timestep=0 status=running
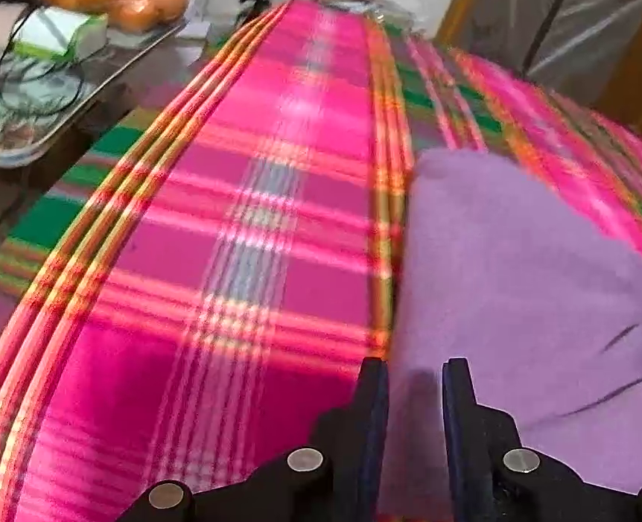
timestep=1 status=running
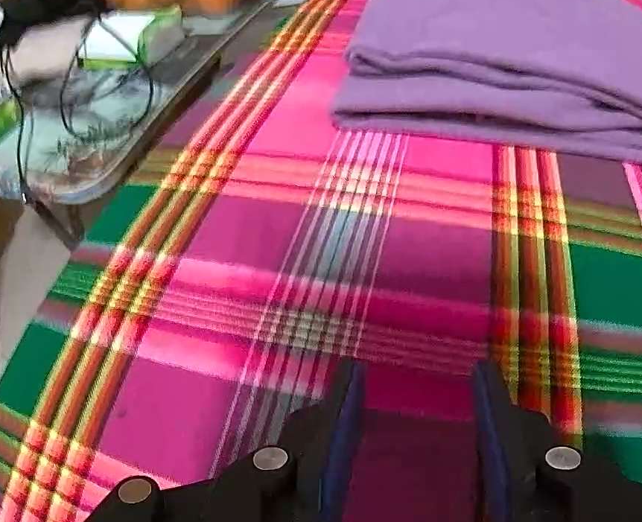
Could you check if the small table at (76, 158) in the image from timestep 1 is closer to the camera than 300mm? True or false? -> False
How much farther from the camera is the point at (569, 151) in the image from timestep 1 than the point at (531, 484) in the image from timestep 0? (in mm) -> 128
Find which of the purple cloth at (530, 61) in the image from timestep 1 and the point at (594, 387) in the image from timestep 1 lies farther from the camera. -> purple cloth at (530, 61) in the image from timestep 1
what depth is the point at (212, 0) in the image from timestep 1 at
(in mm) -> 630
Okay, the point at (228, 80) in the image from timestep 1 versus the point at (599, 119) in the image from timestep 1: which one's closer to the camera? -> point at (599, 119) in the image from timestep 1
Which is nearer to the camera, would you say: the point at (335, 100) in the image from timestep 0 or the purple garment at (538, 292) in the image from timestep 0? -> purple garment at (538, 292) in the image from timestep 0
